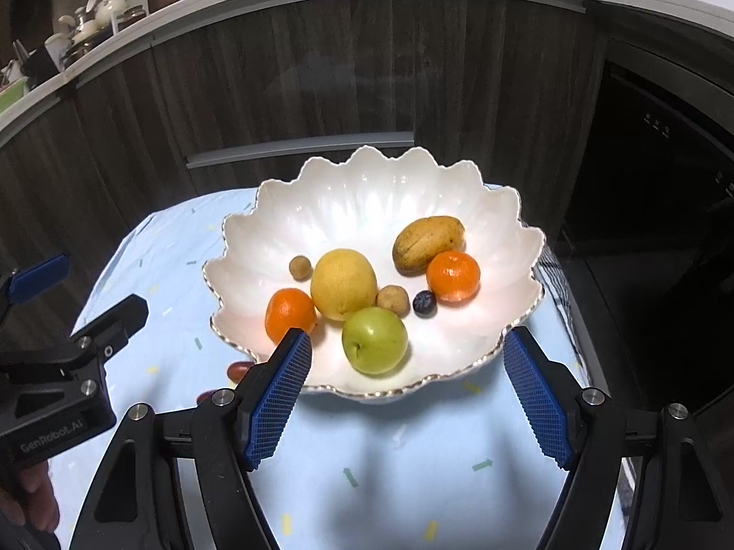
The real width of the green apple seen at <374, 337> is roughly 46 millimeters.
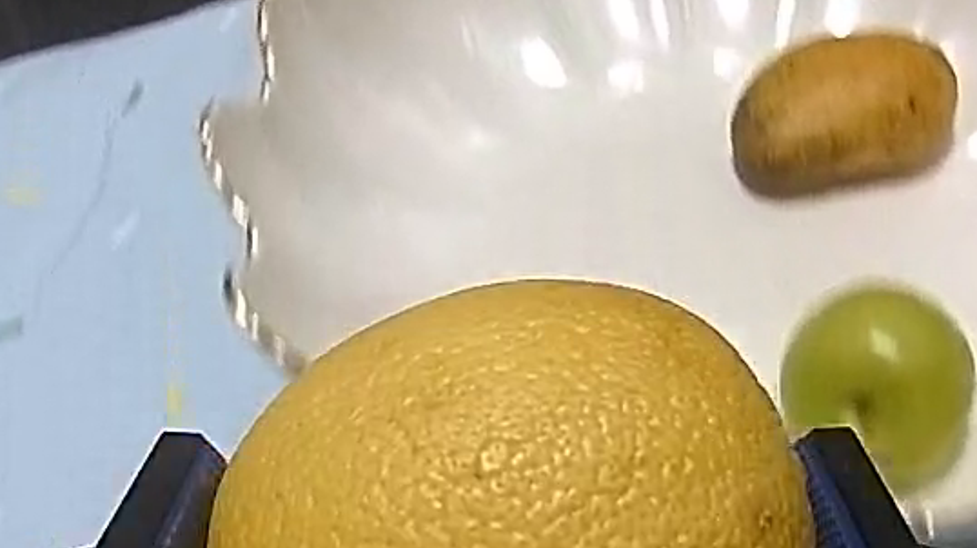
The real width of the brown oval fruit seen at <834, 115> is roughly 46 millimeters.
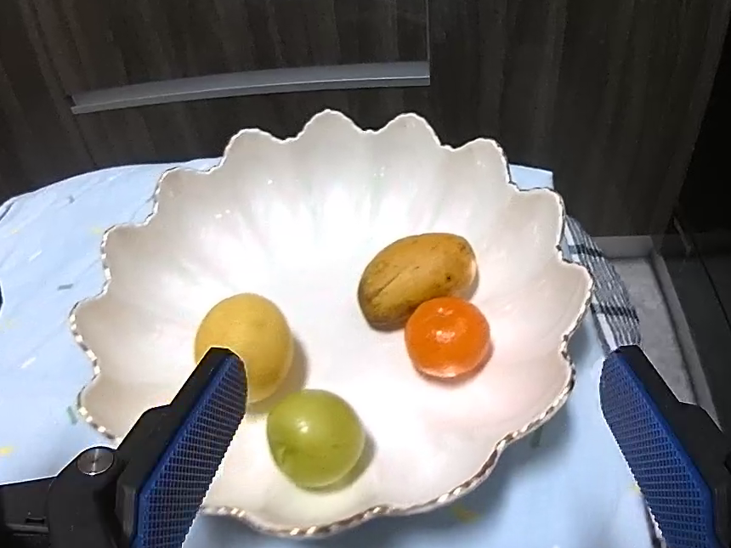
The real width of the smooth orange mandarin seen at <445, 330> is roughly 45 millimeters.
